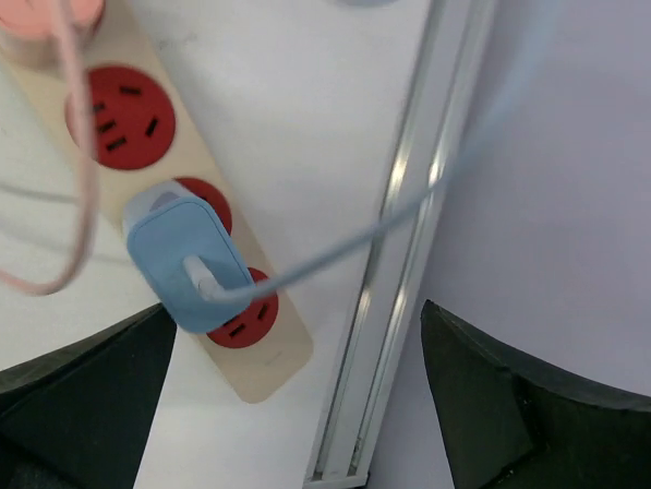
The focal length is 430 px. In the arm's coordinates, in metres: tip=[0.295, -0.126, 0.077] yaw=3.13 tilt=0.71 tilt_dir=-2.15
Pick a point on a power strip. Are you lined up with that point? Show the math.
Power strip: at (256, 368)
Where the gripper would land if lowered vertically: (241, 260)
Offset right in the picture ~ 0.002 m
Offset up in the picture ~ -0.054 m
Picture right, in the arm's axes = (cos(yaw), sin(yaw)) = (cos(3.13), sin(3.13)) = (-1.000, 0.012)
Picture up, in the arm's axes = (-sin(yaw), cos(yaw)) = (-0.012, -1.000)
Move = offset right * picture right + offset up * picture up = 0.002 * (-1.000, 0.012) + (-0.054) * (-0.012, -1.000) = (-0.001, 0.054) m
Goal = tip + move = (0.295, -0.126) + (-0.001, 0.054) = (0.294, -0.072) m
Length of the move = sqrt((-0.001)**2 + 0.054**2) = 0.054 m
Lined up (within 0.02 m)? 0.054 >= 0.02, so no
